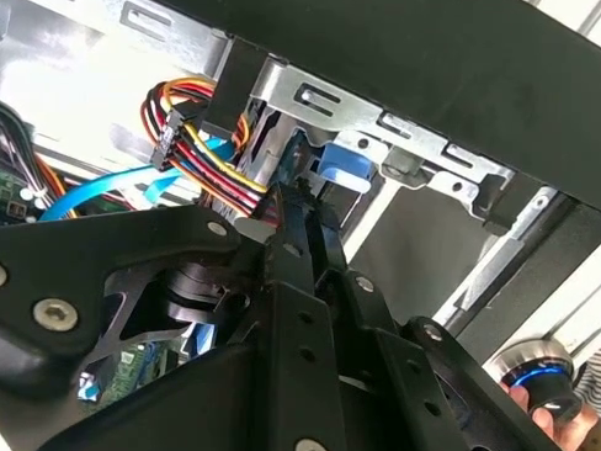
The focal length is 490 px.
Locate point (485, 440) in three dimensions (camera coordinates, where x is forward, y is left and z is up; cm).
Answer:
(10.0, -3.8, -4.4)

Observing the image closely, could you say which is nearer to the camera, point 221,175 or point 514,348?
point 221,175

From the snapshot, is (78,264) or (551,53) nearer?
(78,264)

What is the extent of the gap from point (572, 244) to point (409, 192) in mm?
119

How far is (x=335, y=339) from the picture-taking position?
11.6 centimetres

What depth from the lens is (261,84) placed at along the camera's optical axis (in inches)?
5.02

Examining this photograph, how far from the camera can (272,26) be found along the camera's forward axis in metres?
0.116

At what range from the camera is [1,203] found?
29.7 centimetres

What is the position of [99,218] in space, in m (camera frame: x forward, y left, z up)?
(0.091, 0.039, 0.001)

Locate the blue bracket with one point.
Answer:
(340, 164)

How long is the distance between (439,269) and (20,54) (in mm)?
254

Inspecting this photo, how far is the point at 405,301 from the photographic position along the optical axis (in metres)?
0.235

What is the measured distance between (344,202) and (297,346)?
0.297 ft

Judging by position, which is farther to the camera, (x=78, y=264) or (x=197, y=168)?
(x=197, y=168)

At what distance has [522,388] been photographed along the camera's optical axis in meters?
0.423

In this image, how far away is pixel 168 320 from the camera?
104 millimetres

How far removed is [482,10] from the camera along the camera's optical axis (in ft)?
0.393

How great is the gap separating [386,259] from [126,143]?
17.5 cm
